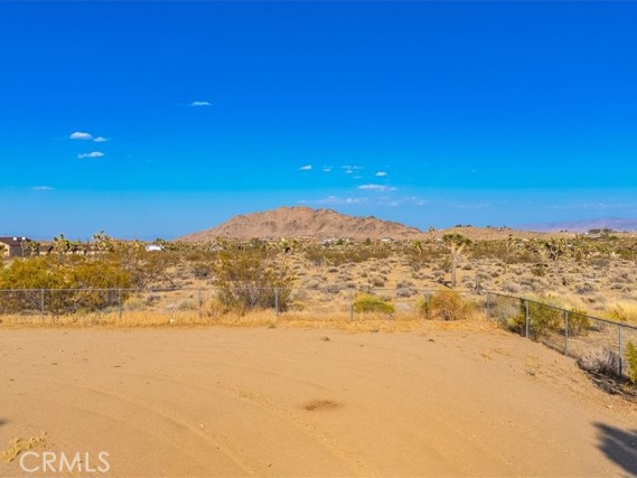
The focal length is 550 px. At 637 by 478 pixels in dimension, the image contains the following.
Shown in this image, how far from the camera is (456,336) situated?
1981 centimetres

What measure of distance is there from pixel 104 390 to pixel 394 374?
276 inches

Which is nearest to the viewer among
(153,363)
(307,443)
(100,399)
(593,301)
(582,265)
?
(307,443)

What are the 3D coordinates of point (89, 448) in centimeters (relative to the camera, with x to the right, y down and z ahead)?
(-380, 346, 894)

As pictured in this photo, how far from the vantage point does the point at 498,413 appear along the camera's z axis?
11.1 m

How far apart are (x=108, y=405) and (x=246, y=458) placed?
4034 millimetres

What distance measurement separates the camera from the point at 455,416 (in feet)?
35.3

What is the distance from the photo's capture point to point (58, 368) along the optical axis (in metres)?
14.4

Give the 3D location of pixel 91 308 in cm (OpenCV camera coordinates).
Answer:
(-1031, 315, 2452)

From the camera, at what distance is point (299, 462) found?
8.55 m

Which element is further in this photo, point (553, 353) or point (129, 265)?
point (129, 265)

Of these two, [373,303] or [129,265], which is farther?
[129,265]

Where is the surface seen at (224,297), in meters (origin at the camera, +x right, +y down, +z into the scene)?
(-4.31, 2.67, 24.91)

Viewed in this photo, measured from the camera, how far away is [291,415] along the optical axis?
10.6m

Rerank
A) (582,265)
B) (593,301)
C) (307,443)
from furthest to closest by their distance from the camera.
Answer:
(582,265) → (593,301) → (307,443)

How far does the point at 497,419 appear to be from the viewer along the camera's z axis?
35.2ft

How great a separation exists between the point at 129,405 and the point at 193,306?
14.9 m

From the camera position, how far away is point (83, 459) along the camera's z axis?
851cm

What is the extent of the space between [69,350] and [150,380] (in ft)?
16.7

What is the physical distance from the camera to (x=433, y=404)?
37.8 ft

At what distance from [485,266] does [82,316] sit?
42173 millimetres

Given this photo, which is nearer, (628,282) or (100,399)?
(100,399)

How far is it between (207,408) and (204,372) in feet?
10.2
